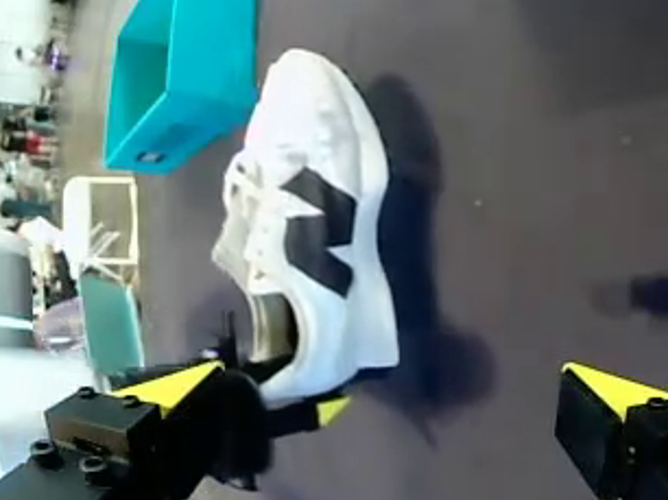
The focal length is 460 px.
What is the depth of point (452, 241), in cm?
39.9
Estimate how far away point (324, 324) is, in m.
0.326
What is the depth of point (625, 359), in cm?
29.0
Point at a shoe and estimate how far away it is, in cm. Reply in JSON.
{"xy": [308, 175], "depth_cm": 34.2}
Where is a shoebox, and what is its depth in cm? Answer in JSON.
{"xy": [182, 88], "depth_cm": 54.2}
